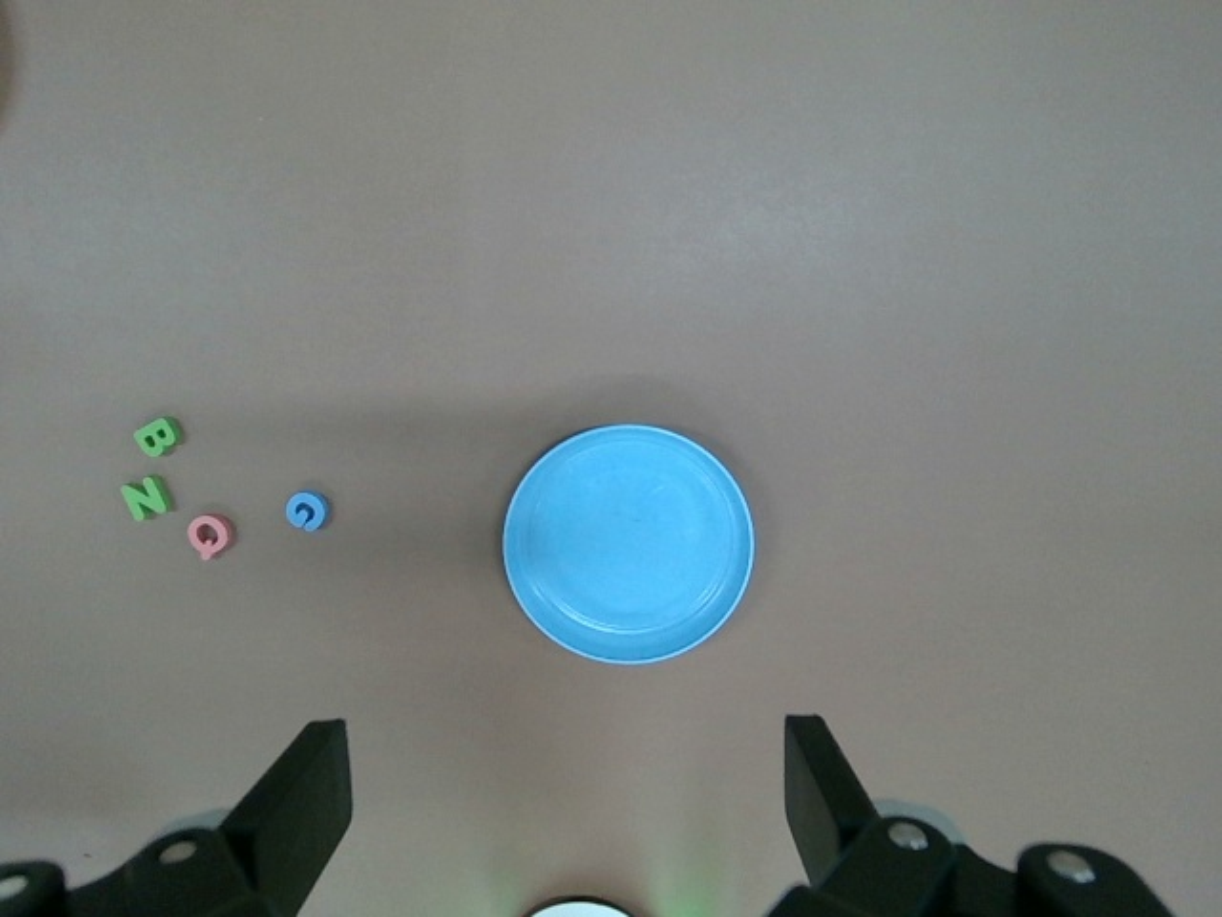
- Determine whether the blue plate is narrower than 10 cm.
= No
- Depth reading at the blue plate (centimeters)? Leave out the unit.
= 60.3
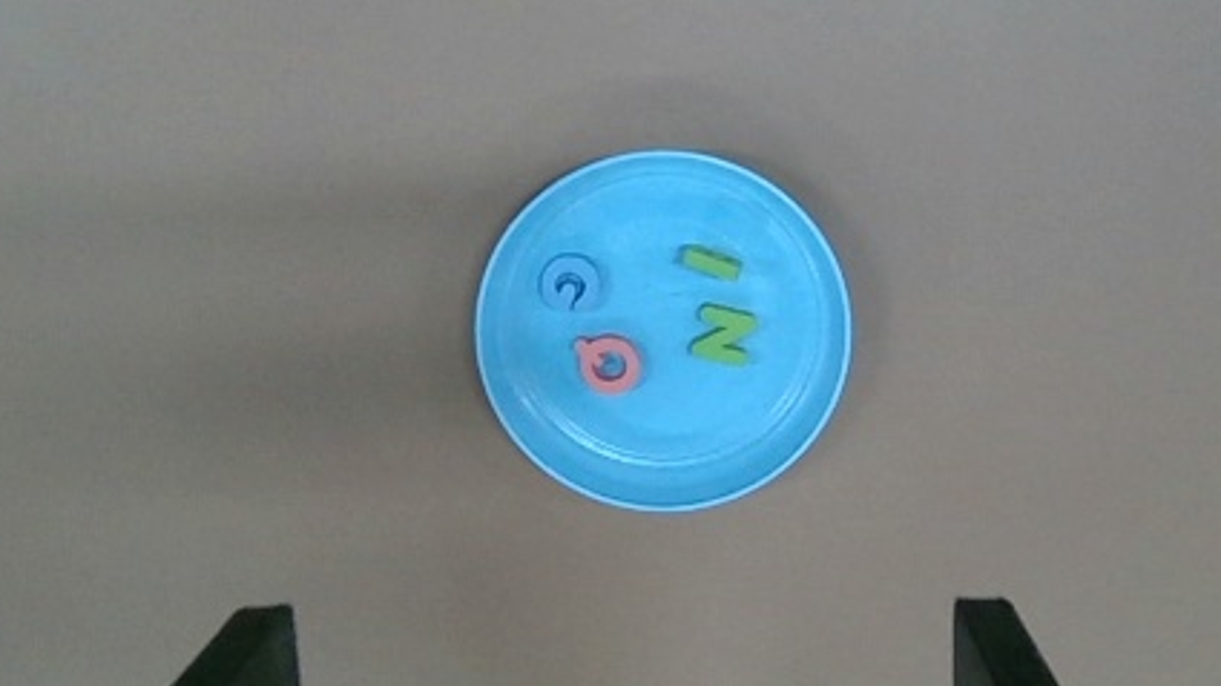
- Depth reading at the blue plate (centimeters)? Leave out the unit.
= 61.6
